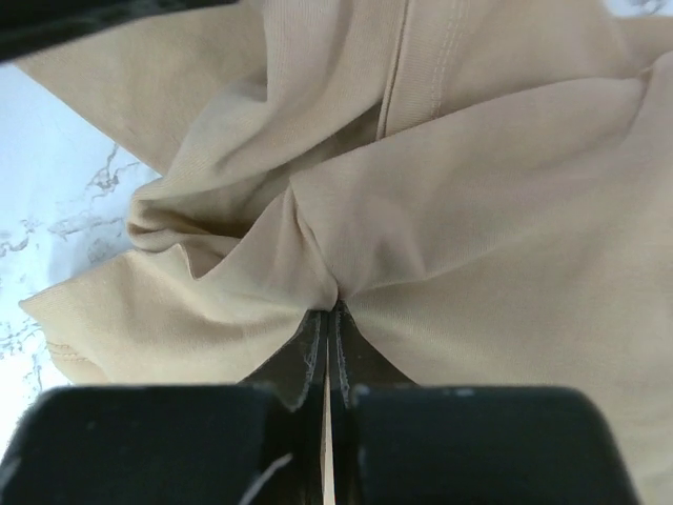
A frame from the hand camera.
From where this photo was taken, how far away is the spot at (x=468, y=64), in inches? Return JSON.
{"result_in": 4.8}
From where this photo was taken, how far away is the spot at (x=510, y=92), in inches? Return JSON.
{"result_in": 5.0}
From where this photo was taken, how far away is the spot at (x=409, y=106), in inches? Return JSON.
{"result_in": 4.8}
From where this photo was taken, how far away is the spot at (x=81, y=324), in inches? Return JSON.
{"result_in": 5.7}
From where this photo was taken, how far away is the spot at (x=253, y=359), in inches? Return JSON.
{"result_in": 5.8}
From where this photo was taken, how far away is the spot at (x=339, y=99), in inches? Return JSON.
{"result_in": 4.5}
